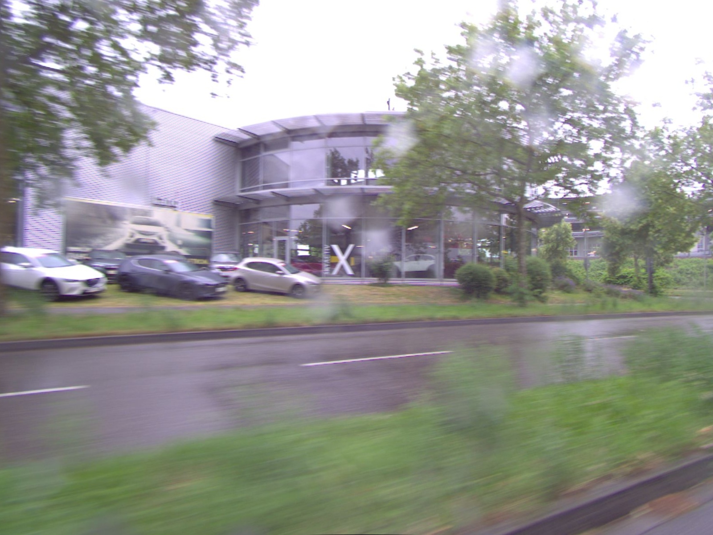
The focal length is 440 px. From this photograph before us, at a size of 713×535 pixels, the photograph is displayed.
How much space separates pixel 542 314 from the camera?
549 inches

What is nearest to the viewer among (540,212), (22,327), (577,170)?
(22,327)

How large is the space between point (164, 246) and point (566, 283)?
24626mm

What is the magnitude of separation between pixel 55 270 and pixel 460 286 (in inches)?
669

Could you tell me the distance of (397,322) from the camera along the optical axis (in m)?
11.5

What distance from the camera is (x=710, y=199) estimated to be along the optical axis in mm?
23689

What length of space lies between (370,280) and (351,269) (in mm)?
2688

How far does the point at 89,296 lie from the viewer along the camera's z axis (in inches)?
602

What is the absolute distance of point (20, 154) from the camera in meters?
12.5

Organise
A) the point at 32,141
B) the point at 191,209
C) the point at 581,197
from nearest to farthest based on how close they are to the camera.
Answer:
1. the point at 32,141
2. the point at 581,197
3. the point at 191,209

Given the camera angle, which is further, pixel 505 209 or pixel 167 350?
pixel 505 209

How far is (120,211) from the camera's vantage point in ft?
79.9

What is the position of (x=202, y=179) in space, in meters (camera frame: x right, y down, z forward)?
(-9.67, -5.32, 27.79)

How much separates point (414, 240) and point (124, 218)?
33861 mm

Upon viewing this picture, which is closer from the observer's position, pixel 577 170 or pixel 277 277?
pixel 577 170

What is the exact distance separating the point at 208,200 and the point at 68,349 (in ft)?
69.9

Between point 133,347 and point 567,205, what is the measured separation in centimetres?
1490

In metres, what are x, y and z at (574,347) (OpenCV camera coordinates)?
(2.60, 0.92, 5.17)

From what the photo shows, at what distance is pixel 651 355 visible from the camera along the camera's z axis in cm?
554

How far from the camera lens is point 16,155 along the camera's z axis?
1239 centimetres

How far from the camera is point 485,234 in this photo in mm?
41855

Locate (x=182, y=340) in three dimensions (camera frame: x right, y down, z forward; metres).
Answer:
(-3.49, 1.40, 8.88)

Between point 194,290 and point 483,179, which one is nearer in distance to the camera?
point 194,290
